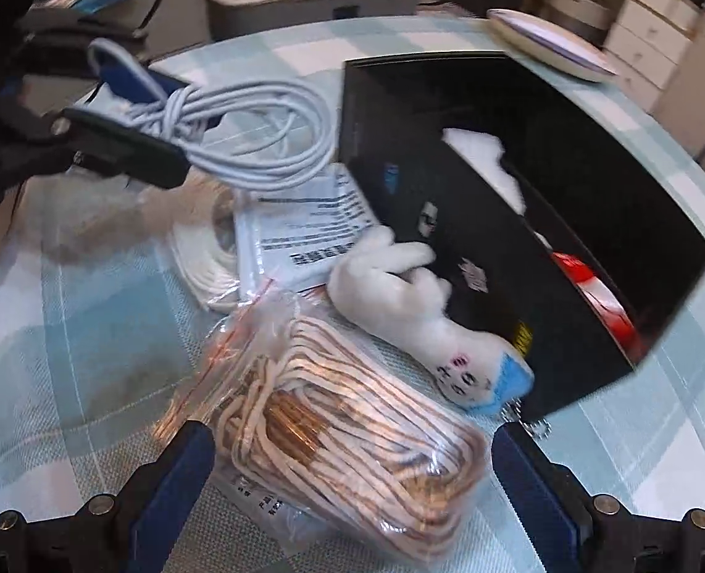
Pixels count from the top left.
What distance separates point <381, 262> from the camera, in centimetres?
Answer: Approximately 14.6 cm.
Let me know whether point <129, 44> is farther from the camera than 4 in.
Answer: yep
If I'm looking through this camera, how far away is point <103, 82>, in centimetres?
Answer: Roughly 11.9 cm.
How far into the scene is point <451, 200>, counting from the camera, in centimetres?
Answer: Point <451, 200> sits about 13.3 cm away.
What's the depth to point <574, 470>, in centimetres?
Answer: 13.6 cm, roughly.
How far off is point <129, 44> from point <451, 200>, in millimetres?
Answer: Best guess: 166 mm.
